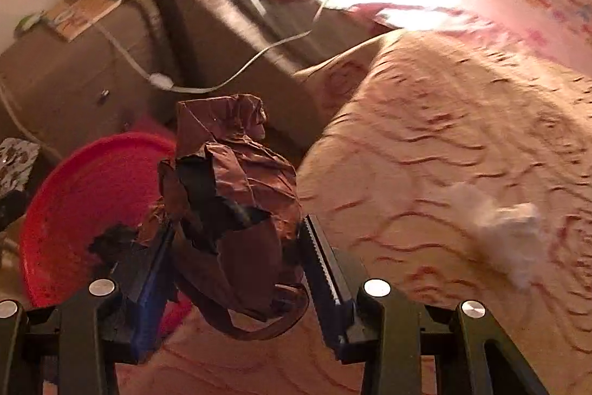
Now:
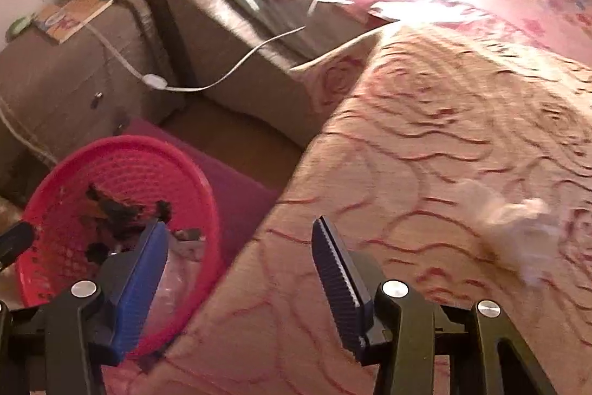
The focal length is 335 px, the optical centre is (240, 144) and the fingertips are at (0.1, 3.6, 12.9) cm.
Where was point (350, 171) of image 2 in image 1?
[346, 171]
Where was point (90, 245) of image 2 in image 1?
[94, 239]
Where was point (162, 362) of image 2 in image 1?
[160, 350]
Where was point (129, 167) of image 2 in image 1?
[135, 164]
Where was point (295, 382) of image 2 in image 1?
[288, 372]
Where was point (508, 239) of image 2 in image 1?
[498, 241]
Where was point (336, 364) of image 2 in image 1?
[328, 356]
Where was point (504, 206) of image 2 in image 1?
[495, 209]
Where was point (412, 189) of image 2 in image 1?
[406, 190]
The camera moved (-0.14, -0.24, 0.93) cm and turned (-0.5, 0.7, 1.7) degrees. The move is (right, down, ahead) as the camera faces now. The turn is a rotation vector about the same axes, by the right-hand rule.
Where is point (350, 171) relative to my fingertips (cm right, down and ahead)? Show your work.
Match in image 1: (346, 171)
Lens distortion: small
Corrected for the turn = (346, 171) rotated by (0.5, -0.7, -1.7) degrees = (342, 165)
Shift in x = 342 - 350 = -8 px, too small to triangulate
Depth ≈ 18.5 cm
Right of the camera ≈ 6.3 cm
Down from the camera ≈ 1.5 cm
From the fingertips = (right, down, depth) - fingertips = (6.3, 1.5, 18.5) - (0.1, 3.6, 12.9) = (6.2, -2.1, 5.6) cm
Would closing now pinch that exact spot? no
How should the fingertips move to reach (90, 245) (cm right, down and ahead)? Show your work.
Match in image 1: (94, 239)
Lens distortion: too large to triangulate
Depth ≈ 32.2 cm
Right of the camera ≈ -16.1 cm
Down from the camera ≈ 10.8 cm
From the fingertips = (right, down, depth) - fingertips = (-16.1, 10.8, 32.2) - (0.1, 3.6, 12.9) = (-16.2, 7.2, 19.3) cm
Would closing now pinch that exact spot? no
